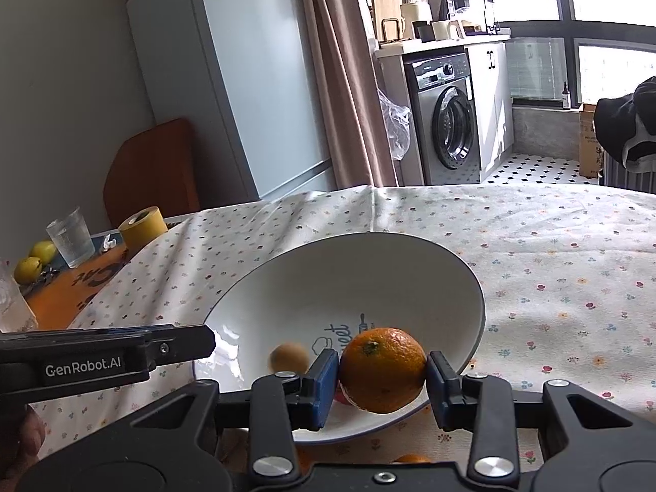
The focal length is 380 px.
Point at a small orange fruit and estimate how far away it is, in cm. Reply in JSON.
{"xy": [383, 361], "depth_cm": 12.8}
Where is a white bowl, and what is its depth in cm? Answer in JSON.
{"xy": [327, 291], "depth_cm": 31.7}
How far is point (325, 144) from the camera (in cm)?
121.0
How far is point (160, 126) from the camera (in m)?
1.030
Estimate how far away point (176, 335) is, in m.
0.149
